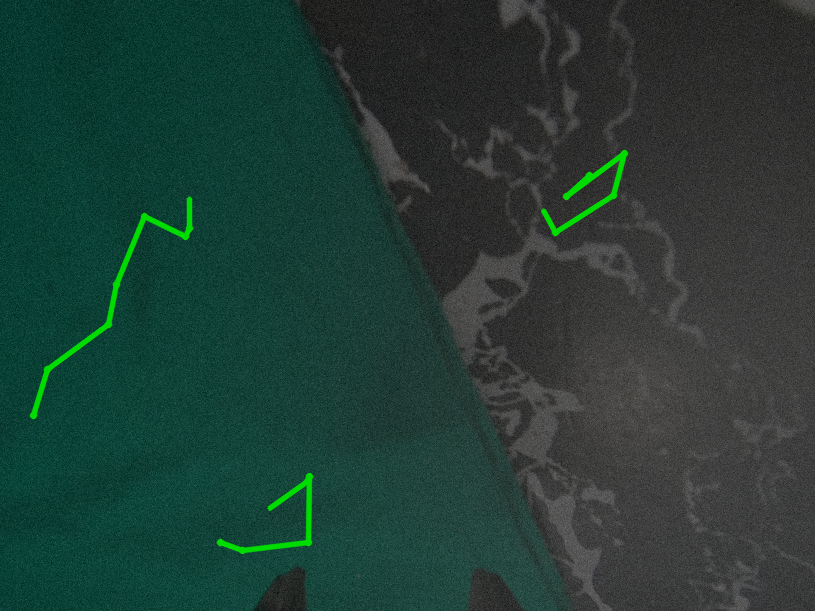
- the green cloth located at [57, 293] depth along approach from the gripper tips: 6.3cm
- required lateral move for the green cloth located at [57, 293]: left
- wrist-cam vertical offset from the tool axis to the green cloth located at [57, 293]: 4.3cm up
